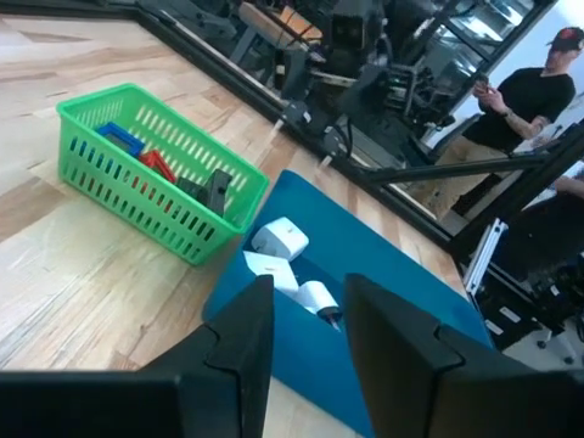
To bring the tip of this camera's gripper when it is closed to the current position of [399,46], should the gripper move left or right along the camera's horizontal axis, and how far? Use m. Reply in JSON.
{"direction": "right", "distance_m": 0.135}

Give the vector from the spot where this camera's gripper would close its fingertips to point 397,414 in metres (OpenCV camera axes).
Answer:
(0.013, 0.016, -0.038)

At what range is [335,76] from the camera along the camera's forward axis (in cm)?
49.5

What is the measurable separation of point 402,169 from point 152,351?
0.600 metres

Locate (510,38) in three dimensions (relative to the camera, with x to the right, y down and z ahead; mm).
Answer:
(2164, -1794, 3973)

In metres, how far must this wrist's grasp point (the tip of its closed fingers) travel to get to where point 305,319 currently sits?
0.145

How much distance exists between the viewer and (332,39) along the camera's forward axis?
49.0 centimetres

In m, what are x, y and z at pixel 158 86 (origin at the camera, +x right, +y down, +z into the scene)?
(-0.183, -0.181, 0.534)

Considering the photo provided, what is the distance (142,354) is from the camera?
232mm

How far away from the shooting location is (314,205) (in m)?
0.408

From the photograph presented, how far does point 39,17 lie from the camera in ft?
1.531

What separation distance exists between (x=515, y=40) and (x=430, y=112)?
2.762m

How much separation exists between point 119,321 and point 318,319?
123mm

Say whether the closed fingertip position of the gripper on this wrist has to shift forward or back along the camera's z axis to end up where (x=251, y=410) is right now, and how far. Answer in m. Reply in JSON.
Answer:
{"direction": "back", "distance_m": 0.042}

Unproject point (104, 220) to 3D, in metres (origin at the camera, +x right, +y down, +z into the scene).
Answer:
(-0.142, 0.001, 0.291)

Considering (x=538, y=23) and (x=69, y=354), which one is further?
(x=538, y=23)

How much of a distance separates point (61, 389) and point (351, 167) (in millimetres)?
732

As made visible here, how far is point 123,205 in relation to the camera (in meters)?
0.293

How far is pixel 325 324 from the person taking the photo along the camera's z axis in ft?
0.809

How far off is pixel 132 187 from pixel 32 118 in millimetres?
130

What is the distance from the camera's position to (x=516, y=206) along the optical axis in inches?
28.49

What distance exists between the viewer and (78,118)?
28.4 cm

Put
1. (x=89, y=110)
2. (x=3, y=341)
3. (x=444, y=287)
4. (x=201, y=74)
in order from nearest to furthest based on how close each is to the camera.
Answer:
1. (x=3, y=341)
2. (x=89, y=110)
3. (x=444, y=287)
4. (x=201, y=74)

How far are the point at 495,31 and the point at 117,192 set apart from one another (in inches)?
184.80

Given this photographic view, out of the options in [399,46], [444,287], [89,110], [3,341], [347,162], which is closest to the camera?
[3,341]

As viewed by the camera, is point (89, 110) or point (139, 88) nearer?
point (89, 110)

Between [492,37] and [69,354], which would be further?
[492,37]
